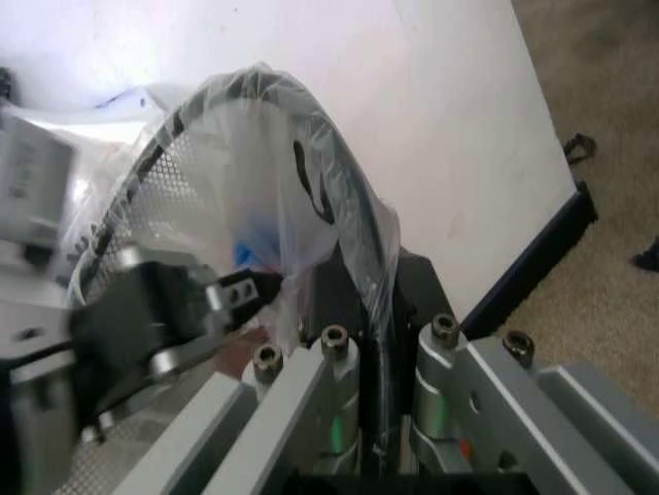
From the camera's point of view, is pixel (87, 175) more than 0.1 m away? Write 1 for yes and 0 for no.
1
